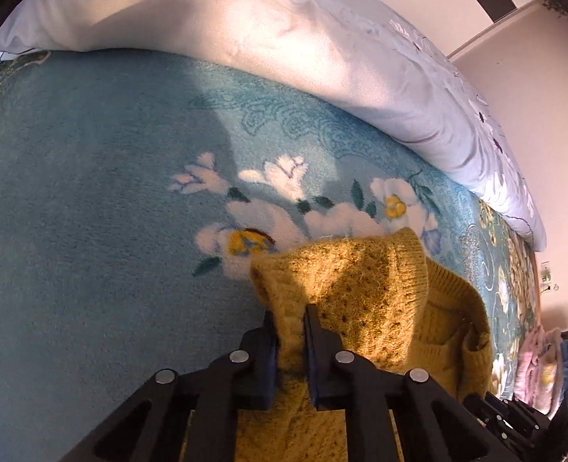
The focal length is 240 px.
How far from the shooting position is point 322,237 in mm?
160

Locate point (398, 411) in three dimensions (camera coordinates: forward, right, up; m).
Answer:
(0.058, 0.039, -0.060)

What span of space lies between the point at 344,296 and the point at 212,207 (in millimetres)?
90

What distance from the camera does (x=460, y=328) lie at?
167 mm

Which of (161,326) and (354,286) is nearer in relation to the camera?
(161,326)

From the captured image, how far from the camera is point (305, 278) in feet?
0.398

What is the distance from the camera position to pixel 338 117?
8.06 inches

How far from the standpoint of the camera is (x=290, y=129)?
176 mm

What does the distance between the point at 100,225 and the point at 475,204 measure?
0.465 m

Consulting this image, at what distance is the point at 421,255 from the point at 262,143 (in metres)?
0.135

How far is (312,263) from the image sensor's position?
127mm

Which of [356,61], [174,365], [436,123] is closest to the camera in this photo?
[174,365]

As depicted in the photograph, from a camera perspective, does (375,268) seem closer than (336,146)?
Yes

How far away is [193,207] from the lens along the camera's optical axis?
0.130 meters

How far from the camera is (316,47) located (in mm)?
149

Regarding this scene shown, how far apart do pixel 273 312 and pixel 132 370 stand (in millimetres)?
81

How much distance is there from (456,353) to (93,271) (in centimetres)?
28.8

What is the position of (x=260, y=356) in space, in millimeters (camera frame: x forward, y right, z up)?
(79, -9, -45)

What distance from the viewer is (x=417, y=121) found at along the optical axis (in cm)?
19.9

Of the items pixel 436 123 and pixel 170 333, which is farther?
pixel 436 123

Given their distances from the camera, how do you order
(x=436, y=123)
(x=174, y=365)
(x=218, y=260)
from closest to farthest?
(x=174, y=365) → (x=218, y=260) → (x=436, y=123)

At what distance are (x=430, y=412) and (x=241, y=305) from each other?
104 millimetres

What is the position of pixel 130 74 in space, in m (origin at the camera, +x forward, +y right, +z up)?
(0.130, -0.119, 0.123)
